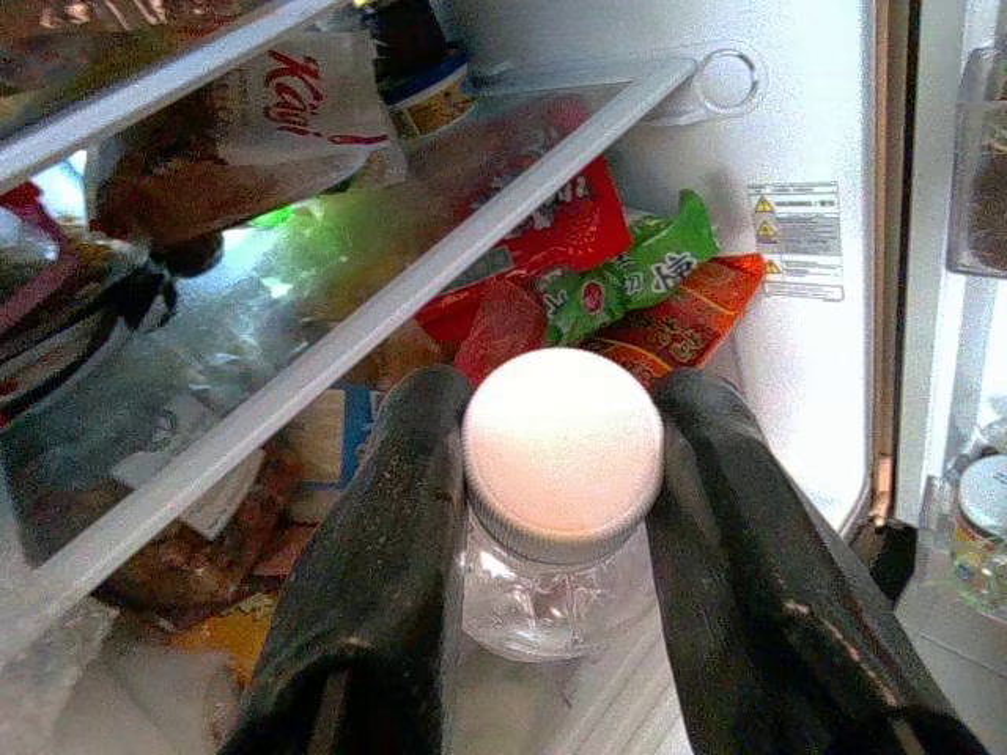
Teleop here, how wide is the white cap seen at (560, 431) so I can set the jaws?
Roughly 2.6 cm
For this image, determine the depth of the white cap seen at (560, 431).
Roughly 8.5 cm
